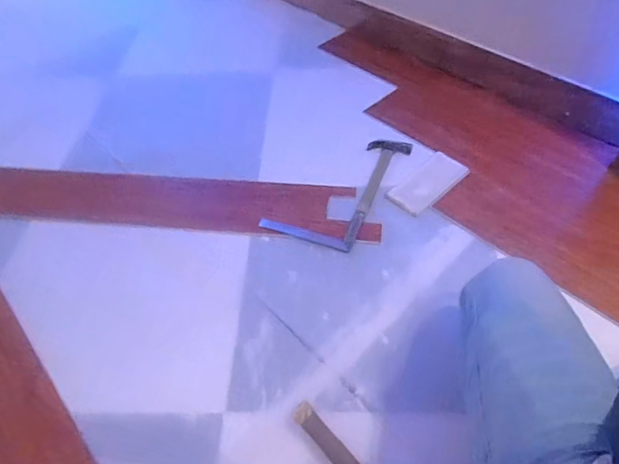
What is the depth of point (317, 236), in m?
1.09
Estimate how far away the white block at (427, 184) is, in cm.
116.3
